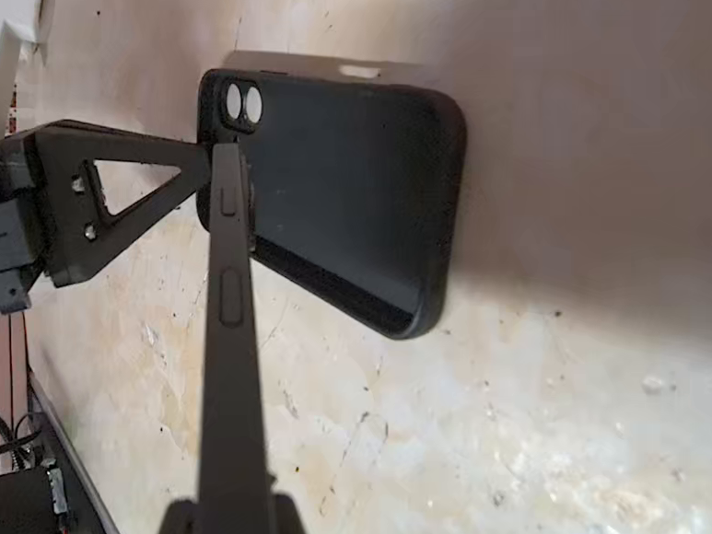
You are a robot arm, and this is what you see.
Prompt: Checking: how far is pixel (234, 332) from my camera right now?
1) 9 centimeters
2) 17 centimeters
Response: 1) 9 centimeters

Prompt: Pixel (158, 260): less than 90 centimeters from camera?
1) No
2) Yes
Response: 2) Yes

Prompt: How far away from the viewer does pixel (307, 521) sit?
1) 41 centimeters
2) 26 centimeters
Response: 2) 26 centimeters

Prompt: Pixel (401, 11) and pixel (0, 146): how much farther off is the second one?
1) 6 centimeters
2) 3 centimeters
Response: 2) 3 centimeters

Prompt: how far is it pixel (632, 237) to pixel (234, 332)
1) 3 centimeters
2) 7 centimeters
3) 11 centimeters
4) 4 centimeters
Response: 3) 11 centimeters

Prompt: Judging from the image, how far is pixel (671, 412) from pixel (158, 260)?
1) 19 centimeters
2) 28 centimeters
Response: 2) 28 centimeters

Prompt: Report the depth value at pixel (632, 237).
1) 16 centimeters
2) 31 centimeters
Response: 1) 16 centimeters

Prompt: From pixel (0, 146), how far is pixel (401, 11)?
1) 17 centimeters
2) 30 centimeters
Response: 1) 17 centimeters

